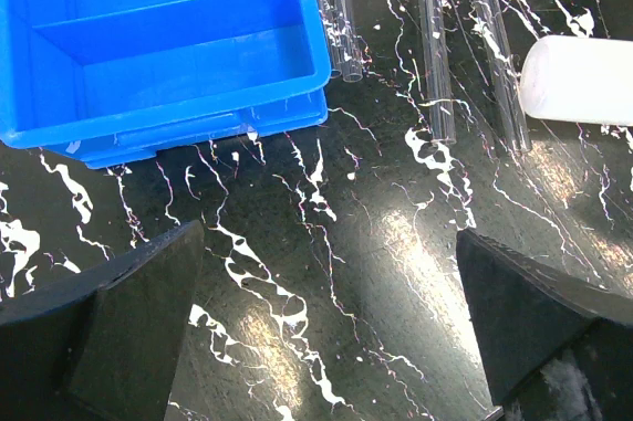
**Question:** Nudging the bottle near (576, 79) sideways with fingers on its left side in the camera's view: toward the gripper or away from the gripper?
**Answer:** Away from the gripper.

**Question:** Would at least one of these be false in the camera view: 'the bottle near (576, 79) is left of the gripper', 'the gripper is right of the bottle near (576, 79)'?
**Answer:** Yes.

